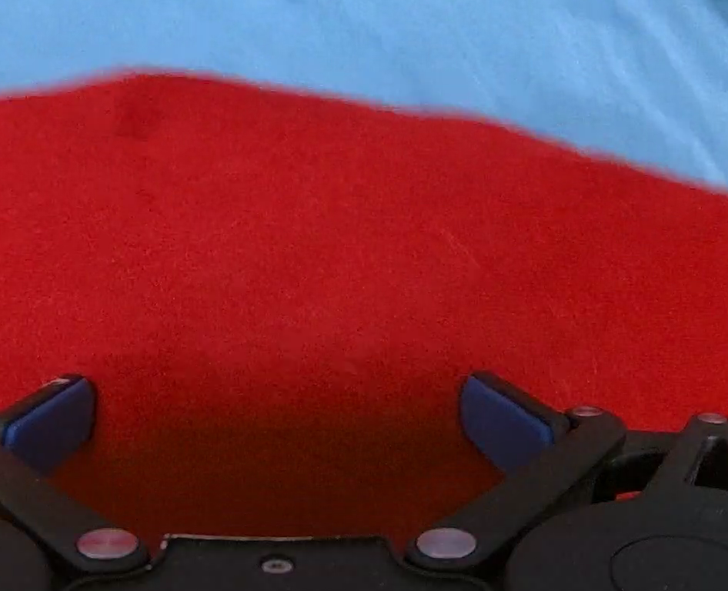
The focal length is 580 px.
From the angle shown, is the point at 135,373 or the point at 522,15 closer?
the point at 135,373

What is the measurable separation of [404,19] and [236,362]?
150 mm

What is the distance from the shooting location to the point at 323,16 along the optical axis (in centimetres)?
20.2

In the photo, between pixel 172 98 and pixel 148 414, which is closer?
pixel 148 414

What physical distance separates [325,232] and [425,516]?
0.261ft

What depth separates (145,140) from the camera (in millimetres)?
158

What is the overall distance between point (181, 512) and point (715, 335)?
171mm

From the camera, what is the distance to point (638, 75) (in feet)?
0.706

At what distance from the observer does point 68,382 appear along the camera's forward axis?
11.5 cm

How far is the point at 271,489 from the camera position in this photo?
0.430 ft

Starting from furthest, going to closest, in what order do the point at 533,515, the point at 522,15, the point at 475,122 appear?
the point at 522,15
the point at 475,122
the point at 533,515

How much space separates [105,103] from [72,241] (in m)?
0.051

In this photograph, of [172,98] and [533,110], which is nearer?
[172,98]

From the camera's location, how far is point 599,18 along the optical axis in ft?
0.741

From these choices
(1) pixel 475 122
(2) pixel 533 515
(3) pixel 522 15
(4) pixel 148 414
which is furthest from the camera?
(3) pixel 522 15

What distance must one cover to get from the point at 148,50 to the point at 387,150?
0.096 m

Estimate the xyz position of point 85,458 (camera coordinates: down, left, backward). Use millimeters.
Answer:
(41, 66, -125)

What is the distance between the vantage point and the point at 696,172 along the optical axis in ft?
0.652

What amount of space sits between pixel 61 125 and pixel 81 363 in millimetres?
78

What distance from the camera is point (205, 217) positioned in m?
0.151

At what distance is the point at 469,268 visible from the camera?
0.160 metres

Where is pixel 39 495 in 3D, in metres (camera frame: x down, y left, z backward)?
(0.029, 0.044, -0.067)

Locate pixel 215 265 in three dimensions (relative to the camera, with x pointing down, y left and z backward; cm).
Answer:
(-0.8, 3.9, -14.7)
